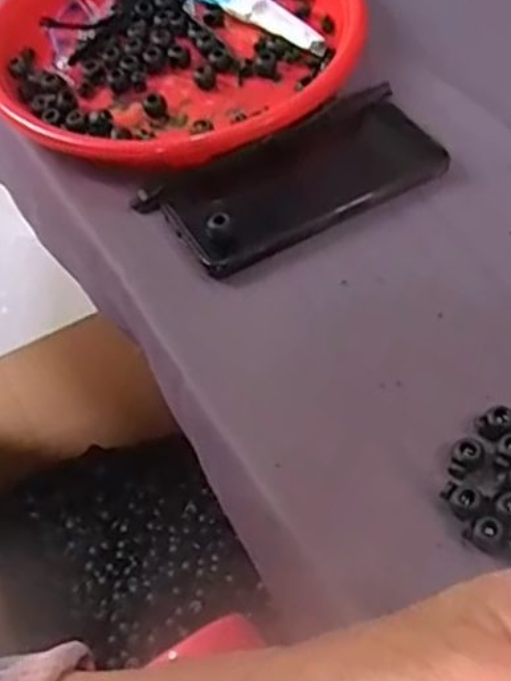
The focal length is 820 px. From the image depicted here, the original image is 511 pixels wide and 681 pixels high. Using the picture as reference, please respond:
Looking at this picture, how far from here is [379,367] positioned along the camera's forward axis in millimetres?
431

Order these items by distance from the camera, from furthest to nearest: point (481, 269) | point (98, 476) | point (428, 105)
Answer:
point (98, 476), point (428, 105), point (481, 269)

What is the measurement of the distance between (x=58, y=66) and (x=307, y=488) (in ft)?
1.219

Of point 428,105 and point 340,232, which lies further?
point 428,105

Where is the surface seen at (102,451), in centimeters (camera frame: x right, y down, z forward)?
(-16.3, 11.9, 88.4)

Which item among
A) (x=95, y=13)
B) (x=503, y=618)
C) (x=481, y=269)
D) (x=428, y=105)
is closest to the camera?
(x=503, y=618)

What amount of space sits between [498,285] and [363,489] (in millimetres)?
146

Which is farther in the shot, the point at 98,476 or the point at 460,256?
the point at 98,476

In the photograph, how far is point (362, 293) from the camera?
0.461 metres

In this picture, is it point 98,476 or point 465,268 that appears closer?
point 465,268

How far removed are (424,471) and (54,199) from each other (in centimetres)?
31.5

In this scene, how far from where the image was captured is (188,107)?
56.9 cm

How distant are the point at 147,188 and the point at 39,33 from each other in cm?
18.6

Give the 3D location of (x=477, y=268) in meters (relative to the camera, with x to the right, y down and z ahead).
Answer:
(0.124, -0.040, 0.460)

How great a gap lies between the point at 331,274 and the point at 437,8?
0.267 meters

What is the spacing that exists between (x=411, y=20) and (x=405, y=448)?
356 mm

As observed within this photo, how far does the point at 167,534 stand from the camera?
79.6 cm

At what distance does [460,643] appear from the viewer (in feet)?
0.679

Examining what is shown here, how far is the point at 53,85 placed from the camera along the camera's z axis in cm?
58.9

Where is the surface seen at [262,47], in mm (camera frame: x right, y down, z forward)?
(6, -202, 587)

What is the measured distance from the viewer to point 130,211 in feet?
1.698

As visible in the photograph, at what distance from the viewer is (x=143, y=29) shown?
61.5 centimetres

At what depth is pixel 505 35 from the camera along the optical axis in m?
0.601
